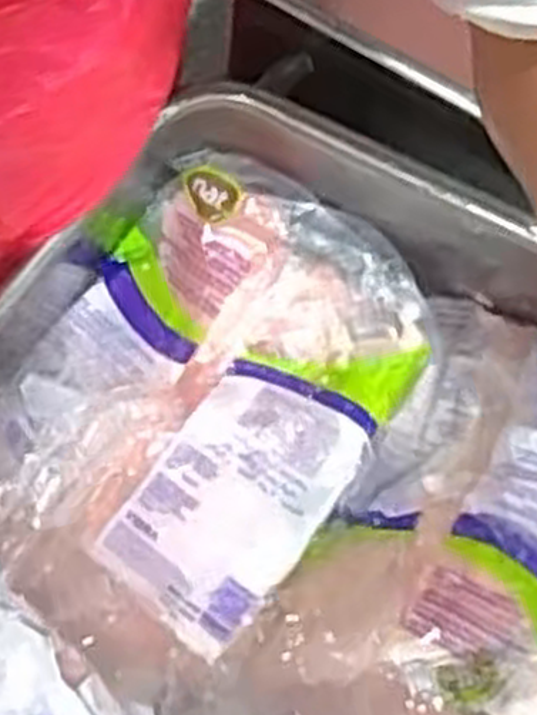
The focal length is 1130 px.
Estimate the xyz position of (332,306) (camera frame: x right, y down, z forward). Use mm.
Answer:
(42, -35, 759)

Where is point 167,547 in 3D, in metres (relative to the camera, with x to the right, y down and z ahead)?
(-0.065, 0.118, 0.729)

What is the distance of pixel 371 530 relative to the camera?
755mm

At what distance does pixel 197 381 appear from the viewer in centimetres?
74.3

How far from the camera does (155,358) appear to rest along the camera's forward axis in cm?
75.5

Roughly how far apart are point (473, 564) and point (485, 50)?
0.37 meters

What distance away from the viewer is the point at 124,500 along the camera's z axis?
2.420 ft

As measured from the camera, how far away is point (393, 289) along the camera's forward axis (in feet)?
2.50

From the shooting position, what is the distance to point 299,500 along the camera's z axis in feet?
2.40

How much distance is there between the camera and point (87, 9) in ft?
1.62

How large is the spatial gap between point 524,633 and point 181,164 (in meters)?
0.37

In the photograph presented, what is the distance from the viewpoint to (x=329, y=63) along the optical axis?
80.3 centimetres

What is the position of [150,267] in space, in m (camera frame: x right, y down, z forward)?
(-0.081, -0.063, 0.768)

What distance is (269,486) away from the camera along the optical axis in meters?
0.73

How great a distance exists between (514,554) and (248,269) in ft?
0.78
